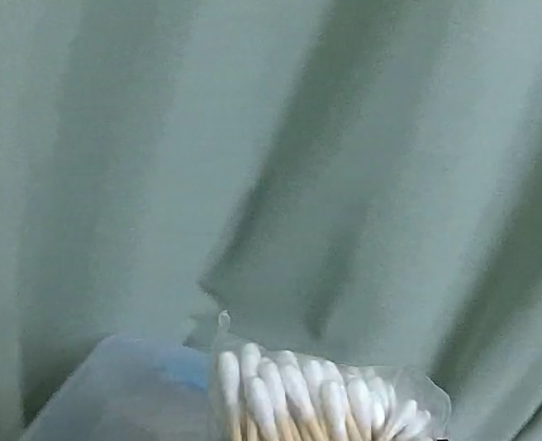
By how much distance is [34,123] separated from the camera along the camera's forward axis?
382 millimetres

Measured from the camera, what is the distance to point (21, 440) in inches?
10.30

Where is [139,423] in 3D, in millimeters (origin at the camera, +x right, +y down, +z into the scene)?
(-119, 171, 407)

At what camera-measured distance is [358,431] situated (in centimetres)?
10.4

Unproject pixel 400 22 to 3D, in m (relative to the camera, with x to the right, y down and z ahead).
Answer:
(0.097, -0.162, 0.378)

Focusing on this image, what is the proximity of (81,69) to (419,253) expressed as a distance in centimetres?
33.5

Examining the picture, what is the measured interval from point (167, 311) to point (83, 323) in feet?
0.297

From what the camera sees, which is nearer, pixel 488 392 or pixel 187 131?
pixel 187 131

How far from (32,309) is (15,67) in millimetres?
275

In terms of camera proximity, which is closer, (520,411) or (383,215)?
(383,215)

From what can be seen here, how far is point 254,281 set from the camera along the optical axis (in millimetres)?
525

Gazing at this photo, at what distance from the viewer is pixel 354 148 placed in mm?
424

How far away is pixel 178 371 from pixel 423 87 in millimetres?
301

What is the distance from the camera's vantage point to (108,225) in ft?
1.404

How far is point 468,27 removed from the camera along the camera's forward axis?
1.207 feet

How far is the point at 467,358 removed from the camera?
19.45 inches

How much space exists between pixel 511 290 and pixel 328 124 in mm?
241

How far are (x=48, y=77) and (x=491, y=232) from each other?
0.425 m

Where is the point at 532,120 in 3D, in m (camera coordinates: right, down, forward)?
(0.238, -0.103, 0.425)

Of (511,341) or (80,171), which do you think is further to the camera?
(511,341)

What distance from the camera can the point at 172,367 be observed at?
1.283 feet
